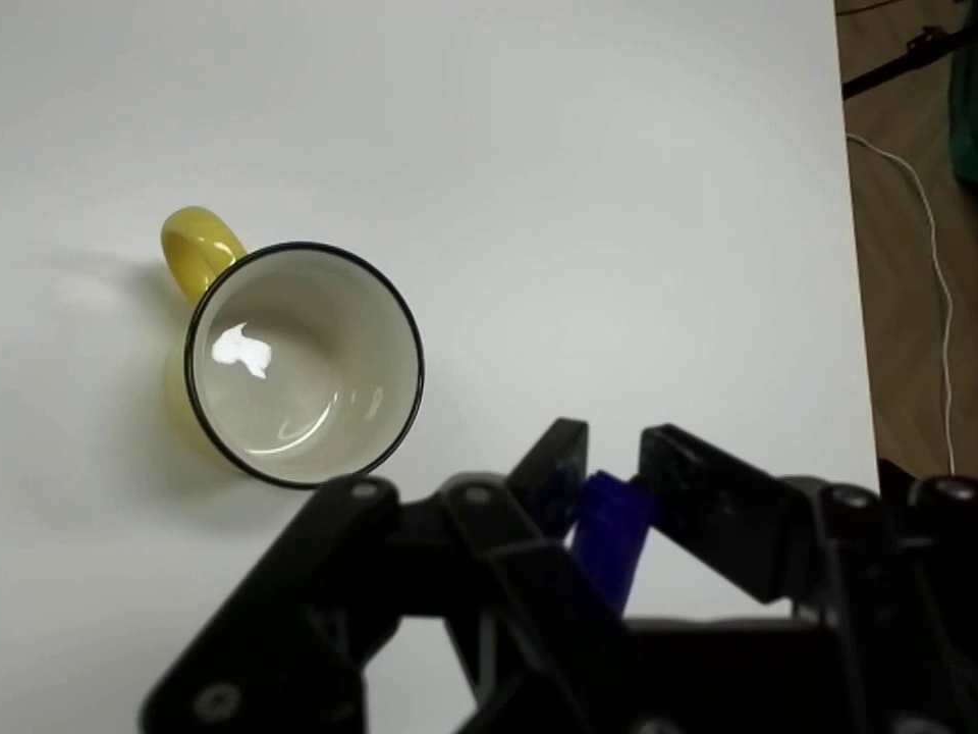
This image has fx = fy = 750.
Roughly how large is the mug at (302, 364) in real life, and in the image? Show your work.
Actual size ≈ 9.4 cm
Opposite edges: (185, 331), (420, 399)
Size in the image = sqrt((420 - 185)^2 + (399 - 331)^2) = 245 px
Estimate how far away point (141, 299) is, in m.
0.34
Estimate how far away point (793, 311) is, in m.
0.59
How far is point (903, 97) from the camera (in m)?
2.13
